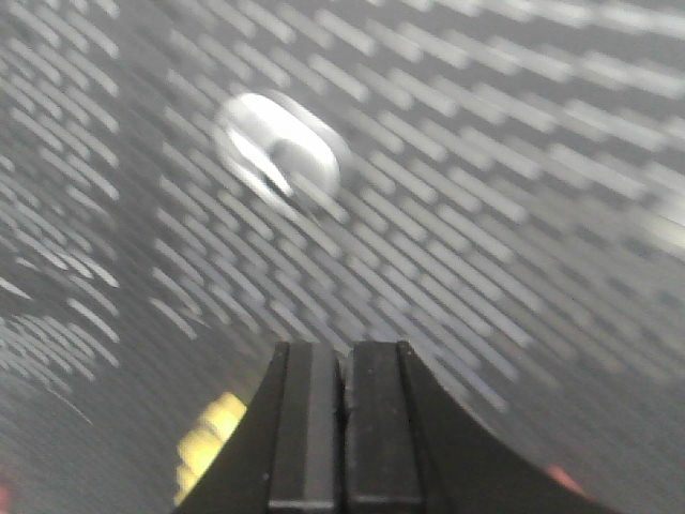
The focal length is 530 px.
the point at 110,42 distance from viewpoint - 229 mm
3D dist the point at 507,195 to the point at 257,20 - 120 mm
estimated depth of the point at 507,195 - 205 mm
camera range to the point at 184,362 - 291 mm
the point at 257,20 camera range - 209 mm
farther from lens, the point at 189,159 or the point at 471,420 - The point at 189,159
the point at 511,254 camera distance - 213 mm
